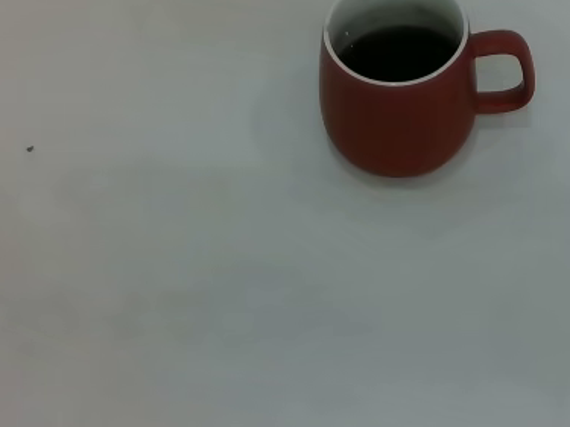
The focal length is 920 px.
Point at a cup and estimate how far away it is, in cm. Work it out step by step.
Location: (397, 128)
Edge pixels: (327, 127), (467, 26)
Size in pixels = sqrt((467 - 327)^2 + (127 - 26)^2) = 173 px
Real size ≈ 10.0 cm
Depth = focal length * real size / size in pixels = 920 * 10.0 / 173 = 53.2 cm
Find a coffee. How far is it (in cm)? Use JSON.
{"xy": [397, 52], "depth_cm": 56.6}
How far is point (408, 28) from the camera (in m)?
0.557
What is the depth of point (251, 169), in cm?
56.9
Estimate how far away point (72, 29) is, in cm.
62.6
